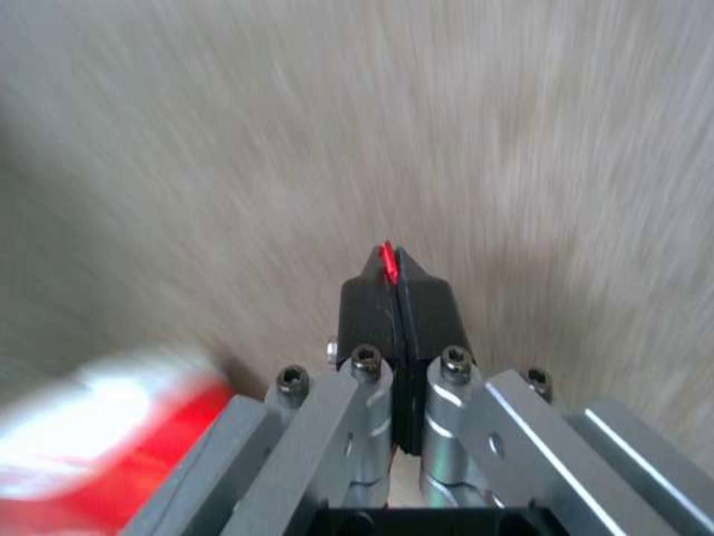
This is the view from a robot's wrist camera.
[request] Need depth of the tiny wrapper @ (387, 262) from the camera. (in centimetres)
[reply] 13.3 cm
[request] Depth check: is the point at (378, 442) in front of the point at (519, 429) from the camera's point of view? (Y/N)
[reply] N
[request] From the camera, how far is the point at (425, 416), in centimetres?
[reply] 9.6 cm
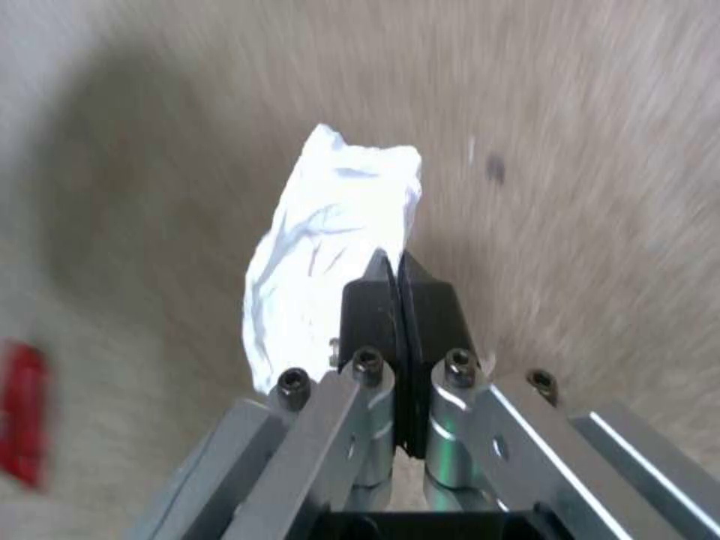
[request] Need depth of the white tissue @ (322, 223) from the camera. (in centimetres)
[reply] 14.9 cm
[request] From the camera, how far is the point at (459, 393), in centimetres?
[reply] 8.8 cm
